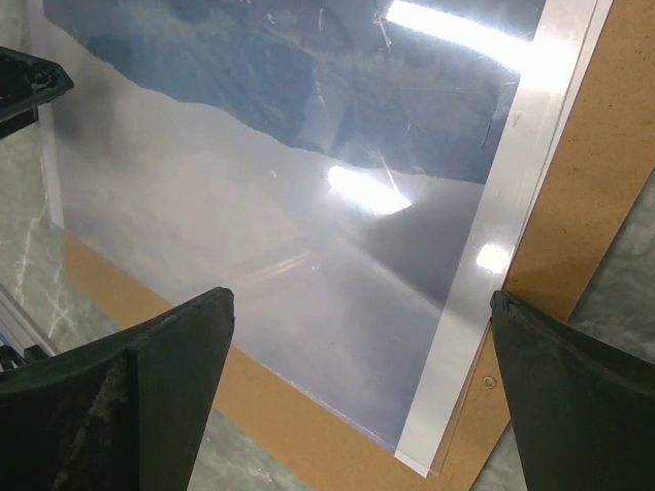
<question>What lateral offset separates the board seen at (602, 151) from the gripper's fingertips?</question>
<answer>I'd say 2.7 inches to the right.</answer>
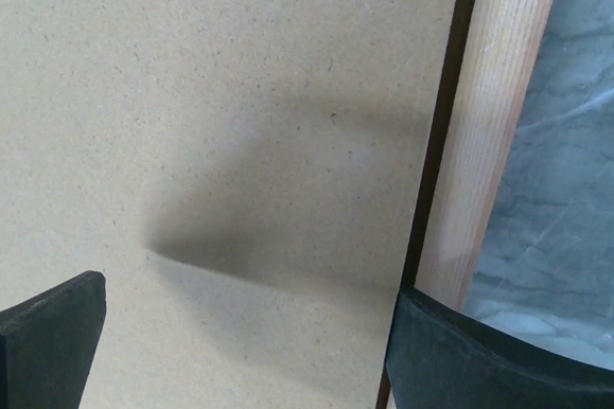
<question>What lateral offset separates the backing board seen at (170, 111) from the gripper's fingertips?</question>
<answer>I'd say 0.8 inches to the left.</answer>
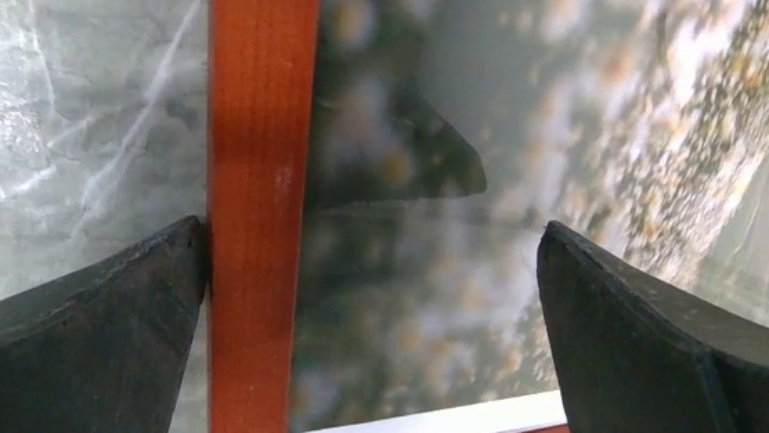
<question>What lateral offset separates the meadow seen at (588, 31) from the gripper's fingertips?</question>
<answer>I'd say 2.2 inches to the right.</answer>
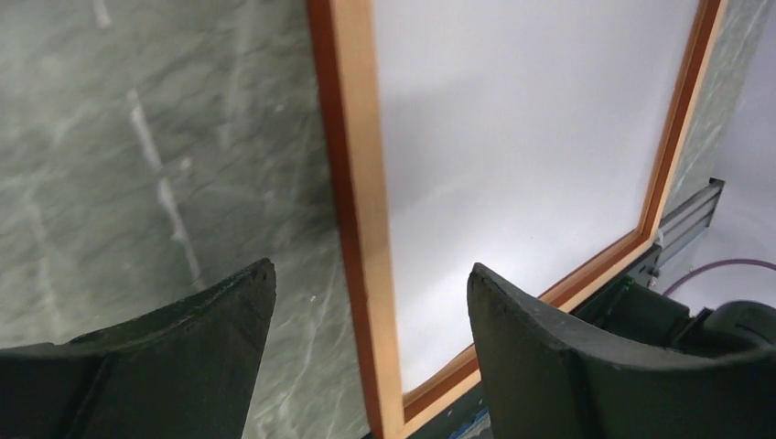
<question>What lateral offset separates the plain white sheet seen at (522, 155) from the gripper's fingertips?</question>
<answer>I'd say 3.4 inches to the right.</answer>
